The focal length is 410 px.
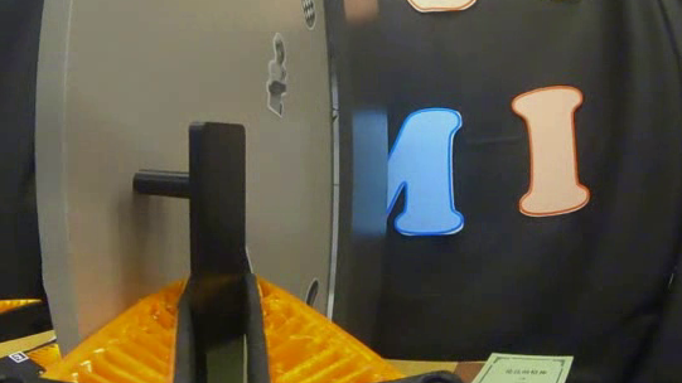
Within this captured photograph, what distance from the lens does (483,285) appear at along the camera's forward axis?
782mm

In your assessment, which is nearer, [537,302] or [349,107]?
[349,107]

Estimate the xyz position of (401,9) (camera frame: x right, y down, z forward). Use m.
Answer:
(0.154, -0.433, 0.797)

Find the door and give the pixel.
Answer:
[183,88]

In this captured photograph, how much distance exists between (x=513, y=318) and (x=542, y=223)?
223 mm

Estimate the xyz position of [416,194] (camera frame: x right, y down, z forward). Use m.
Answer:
(0.154, 0.012, 0.816)

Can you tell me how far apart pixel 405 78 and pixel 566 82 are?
0.350 meters

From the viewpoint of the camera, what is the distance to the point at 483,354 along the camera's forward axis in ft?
2.572

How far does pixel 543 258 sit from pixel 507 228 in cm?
11.3

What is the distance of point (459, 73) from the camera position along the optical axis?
774mm

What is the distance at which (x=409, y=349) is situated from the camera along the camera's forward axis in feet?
2.744

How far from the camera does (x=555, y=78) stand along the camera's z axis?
712 mm

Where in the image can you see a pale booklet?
(522, 378)

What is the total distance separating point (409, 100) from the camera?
809mm

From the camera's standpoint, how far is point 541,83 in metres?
0.722

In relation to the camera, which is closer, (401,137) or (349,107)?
(349,107)

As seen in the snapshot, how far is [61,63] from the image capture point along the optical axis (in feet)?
0.203

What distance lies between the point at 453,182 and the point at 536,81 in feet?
0.928
